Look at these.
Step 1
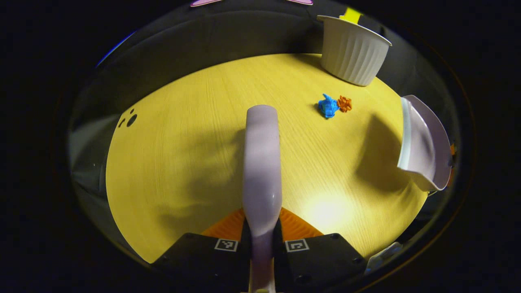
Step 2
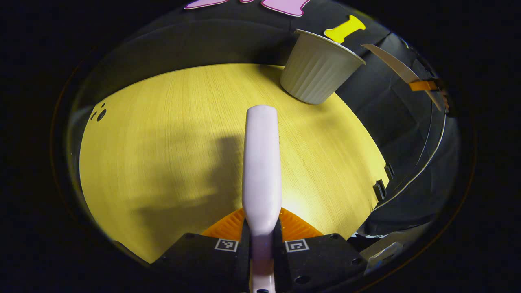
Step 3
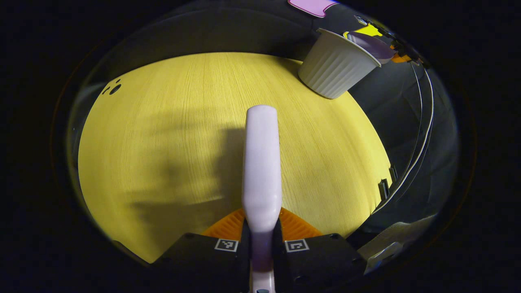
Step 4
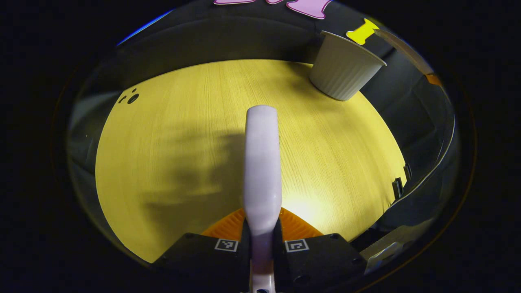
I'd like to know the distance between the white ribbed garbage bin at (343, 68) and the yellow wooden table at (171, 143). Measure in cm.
40.0
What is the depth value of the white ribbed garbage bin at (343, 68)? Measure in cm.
19.4
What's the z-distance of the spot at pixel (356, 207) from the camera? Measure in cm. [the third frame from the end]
21.5
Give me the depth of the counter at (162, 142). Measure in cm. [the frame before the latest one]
16.3
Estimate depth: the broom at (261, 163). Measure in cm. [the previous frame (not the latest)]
10.4
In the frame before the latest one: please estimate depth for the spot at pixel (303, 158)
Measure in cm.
21.5
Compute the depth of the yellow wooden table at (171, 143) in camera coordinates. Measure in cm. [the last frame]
19.6
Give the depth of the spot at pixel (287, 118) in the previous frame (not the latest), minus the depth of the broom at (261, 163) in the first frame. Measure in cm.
13.1
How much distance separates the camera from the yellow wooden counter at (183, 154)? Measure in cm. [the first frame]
18.8
